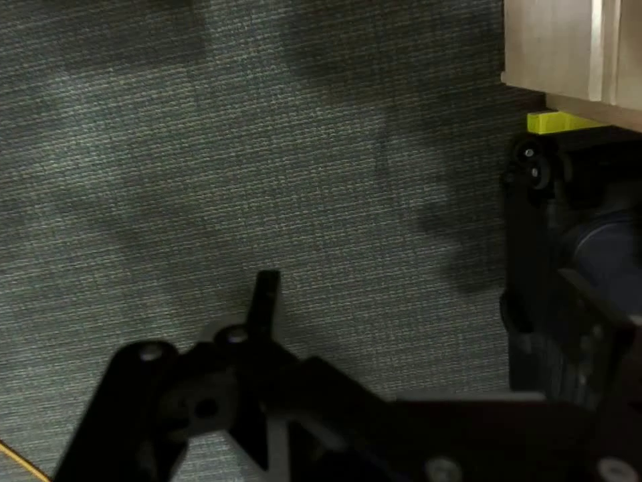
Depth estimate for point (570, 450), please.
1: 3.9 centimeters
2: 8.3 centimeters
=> 2
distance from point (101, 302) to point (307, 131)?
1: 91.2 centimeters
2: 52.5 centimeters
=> 2
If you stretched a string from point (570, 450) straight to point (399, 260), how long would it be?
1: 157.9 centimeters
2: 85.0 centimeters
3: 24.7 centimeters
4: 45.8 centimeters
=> 2
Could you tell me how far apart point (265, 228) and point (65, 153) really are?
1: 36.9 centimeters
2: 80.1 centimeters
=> 1
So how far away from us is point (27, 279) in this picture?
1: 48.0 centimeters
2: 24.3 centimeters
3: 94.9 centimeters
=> 3
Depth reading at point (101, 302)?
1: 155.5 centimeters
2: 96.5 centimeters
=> 2
